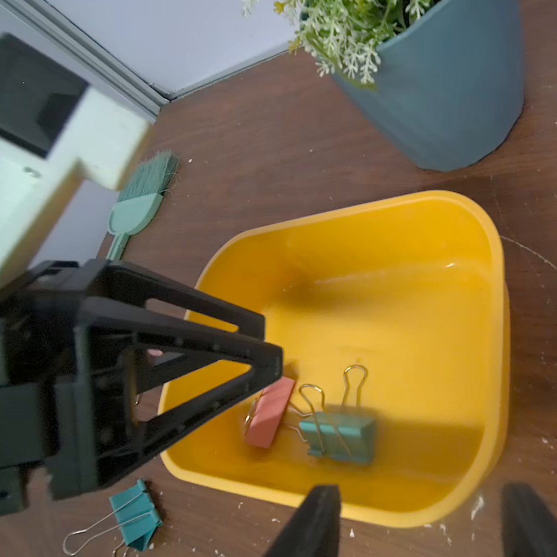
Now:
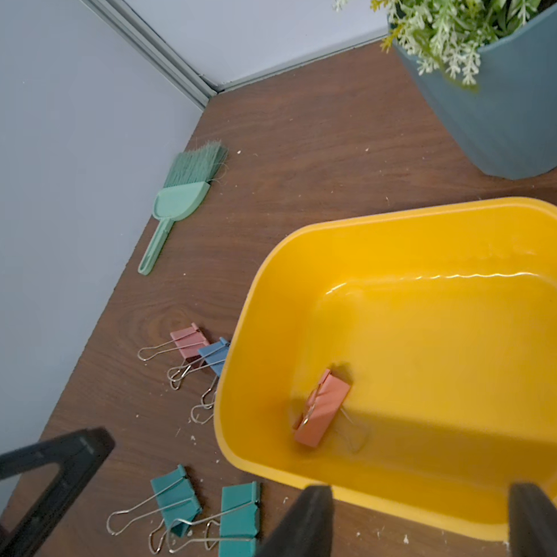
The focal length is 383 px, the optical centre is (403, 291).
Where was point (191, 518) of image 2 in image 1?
[151, 531]
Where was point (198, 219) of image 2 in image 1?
[152, 232]
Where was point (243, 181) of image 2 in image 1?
[195, 189]
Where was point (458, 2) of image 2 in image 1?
[349, 2]
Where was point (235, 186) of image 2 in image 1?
[188, 195]
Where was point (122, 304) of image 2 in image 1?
hidden
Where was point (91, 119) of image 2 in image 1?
hidden
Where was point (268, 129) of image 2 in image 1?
[218, 134]
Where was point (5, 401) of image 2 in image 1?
out of view
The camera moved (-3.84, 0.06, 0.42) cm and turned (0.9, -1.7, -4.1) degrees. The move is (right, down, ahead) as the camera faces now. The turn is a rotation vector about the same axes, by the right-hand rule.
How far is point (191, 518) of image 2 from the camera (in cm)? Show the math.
Same point in image 1: (151, 531)
Lens distortion: small, but non-square pixels can throw off triangulation
Depth ≈ 31.7 cm
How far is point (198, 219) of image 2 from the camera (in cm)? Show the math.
Same point in image 1: (152, 232)
Lens distortion: small
Corrected for the turn = (152, 232) rotated by (-0.9, 1.7, 4.1) degrees = (173, 222)
Disparity in x = 173 − 198 = -25 px
Pixels from centre = 173 − 403 = -230 px
Depth = (focal length × move right − pixels from centre × move ahead) ÷ disparity = (383 × (-3.84) − (-230) × 0.42) ÷ (-25) = (-1470.72 − (-96.6)) ÷ (-25) = -1374.12 ÷ (-25) = 55.0 cm
